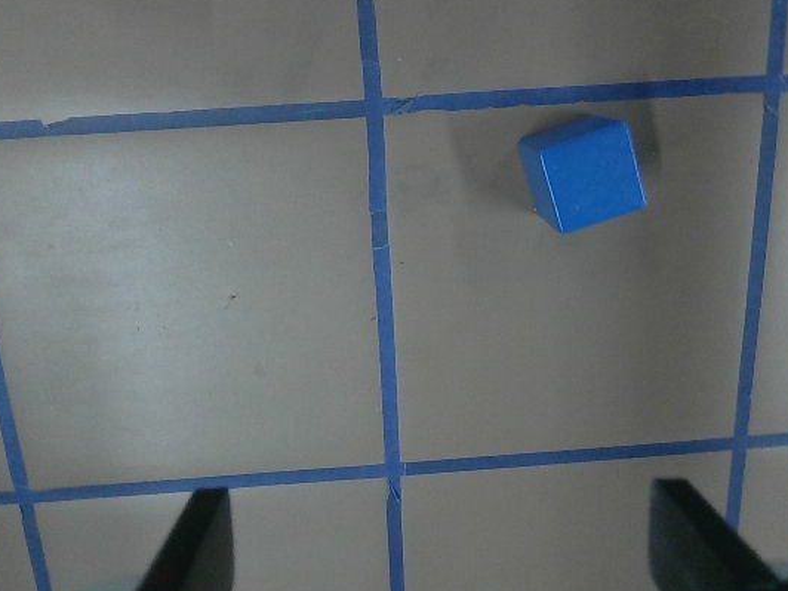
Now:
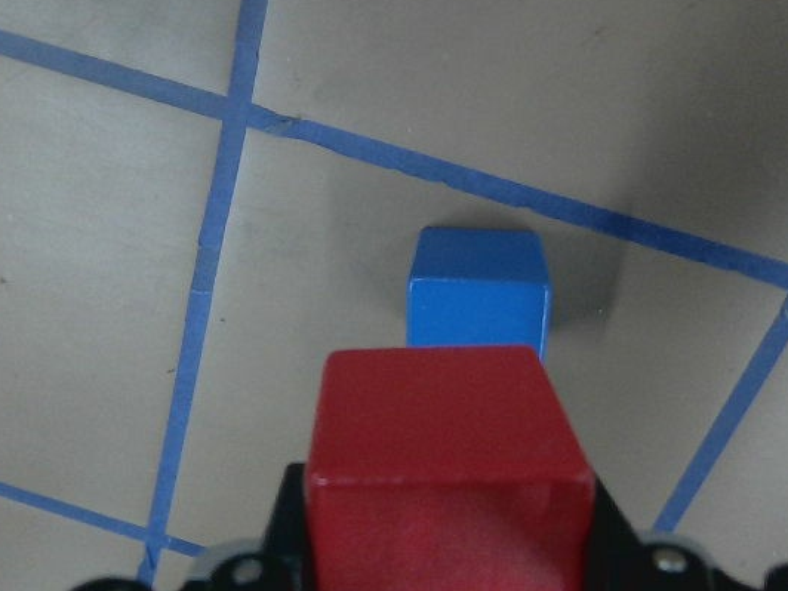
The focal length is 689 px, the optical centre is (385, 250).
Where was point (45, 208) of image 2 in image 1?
[256, 227]
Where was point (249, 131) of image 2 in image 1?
[385, 117]
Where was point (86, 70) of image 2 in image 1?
[266, 116]
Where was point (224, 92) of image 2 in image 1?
[362, 97]
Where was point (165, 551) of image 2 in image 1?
[404, 478]
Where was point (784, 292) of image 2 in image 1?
[761, 95]
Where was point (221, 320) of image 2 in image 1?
[400, 263]
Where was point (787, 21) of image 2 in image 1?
out of view
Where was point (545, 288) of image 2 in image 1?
[624, 125]
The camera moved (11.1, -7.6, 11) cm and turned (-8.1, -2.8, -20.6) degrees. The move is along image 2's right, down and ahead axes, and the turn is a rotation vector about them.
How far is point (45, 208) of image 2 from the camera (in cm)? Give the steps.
Same point in image 1: (256, 227)
Lens distortion: small
Corrected for the turn = (256, 227) rotated by (8.1, 2.8, 20.6) degrees = (322, 92)
Disparity in x = 322 - 45 = 277 px
Pixels from centre = 322 - 385 = -63 px
Depth = (focal length × move right - pixels from centre × move ahead) / disparity = (689 × 11.1 - (-63) × 11) / 277 = (7647.9 - (-693)) / 277 = 8340.9 / 277 = 30.1 cm
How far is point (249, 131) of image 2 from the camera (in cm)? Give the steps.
Same point in image 1: (385, 117)
Lens distortion: small
Corrected for the turn = (385, 117) rotated by (8.1, 2.8, 20.6) degrees = (485, 29)
Disparity in x = 485 - 249 = 236 px
Pixels from centre = 485 - 385 = 100 px
Depth = (focal length × move right - pixels from centre × move ahead) / disparity = (689 × 11.1 - 100 × 11) / 236 = (7647.9 - 1100) / 236 = 6547.9 / 236 = 27.7 cm
